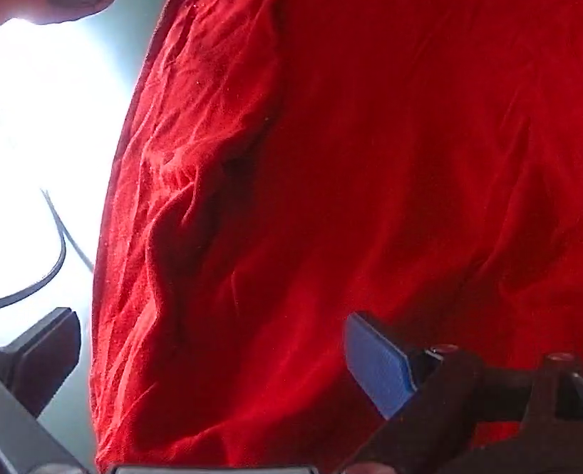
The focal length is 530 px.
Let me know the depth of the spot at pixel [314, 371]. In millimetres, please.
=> 210 mm.
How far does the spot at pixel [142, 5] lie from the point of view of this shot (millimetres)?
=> 473 mm.
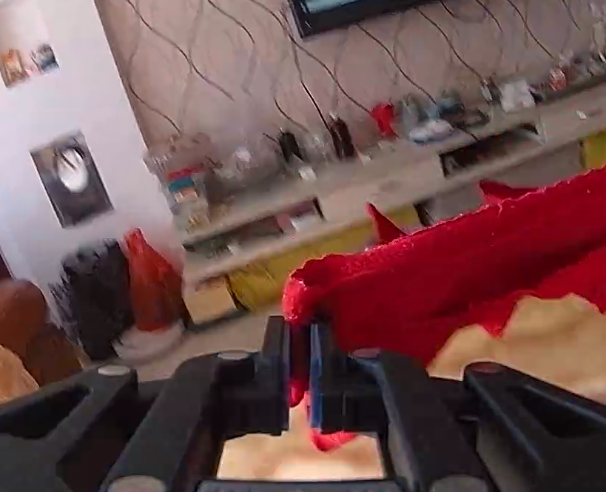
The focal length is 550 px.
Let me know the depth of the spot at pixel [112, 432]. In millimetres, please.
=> 81 mm.
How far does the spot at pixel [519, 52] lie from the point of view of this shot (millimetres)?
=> 2214 mm.
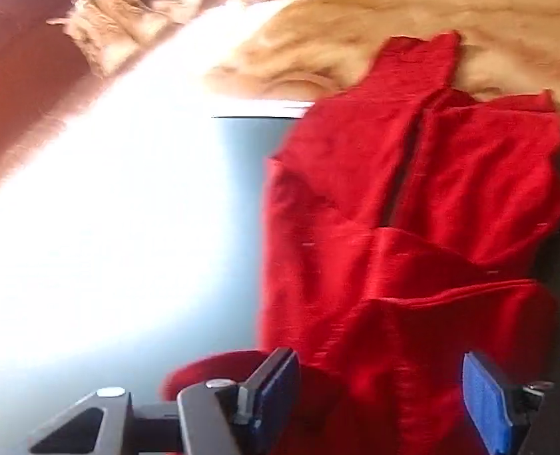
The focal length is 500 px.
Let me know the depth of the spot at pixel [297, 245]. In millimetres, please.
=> 292 mm.
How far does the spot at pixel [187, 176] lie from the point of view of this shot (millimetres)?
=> 425 mm.
